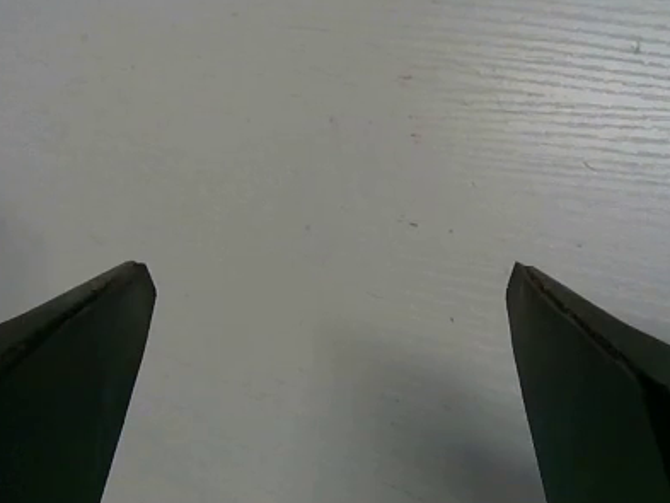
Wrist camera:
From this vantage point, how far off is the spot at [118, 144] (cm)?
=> 31.2 centimetres
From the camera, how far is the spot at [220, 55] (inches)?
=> 11.0 inches
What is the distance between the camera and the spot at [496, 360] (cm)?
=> 21.5 centimetres
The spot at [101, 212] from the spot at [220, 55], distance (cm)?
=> 9.7 centimetres
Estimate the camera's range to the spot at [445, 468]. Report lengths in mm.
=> 225 millimetres
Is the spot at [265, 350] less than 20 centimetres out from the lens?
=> Nope
